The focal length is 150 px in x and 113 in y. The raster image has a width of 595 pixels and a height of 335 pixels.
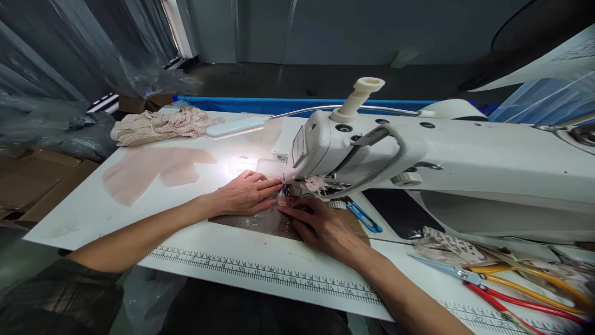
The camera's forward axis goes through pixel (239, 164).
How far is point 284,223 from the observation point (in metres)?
0.268

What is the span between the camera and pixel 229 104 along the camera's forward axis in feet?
1.915

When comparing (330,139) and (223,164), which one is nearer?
(330,139)

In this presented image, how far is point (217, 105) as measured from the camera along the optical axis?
58.6 cm

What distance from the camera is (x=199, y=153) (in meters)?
0.380

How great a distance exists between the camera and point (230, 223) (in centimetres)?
27.0

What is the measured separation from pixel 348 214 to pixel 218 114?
478mm

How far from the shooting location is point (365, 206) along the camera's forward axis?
283 millimetres

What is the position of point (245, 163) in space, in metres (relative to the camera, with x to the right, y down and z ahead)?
(0.014, -0.002, 0.356)

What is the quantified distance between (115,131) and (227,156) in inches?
11.23

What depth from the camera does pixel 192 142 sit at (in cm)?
40.4

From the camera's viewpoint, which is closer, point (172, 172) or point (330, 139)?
point (330, 139)

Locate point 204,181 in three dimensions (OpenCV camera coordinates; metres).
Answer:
(-0.080, 0.051, 0.329)

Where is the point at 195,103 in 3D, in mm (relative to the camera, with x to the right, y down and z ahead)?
(-180, -327, 587)

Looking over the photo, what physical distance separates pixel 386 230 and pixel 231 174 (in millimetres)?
317

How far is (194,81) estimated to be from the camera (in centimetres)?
190.5

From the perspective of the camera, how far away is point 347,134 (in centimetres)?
11.6

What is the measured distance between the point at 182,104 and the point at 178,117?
284 millimetres

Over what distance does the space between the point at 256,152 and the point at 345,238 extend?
27.0 cm

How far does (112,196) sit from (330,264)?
1.438 feet
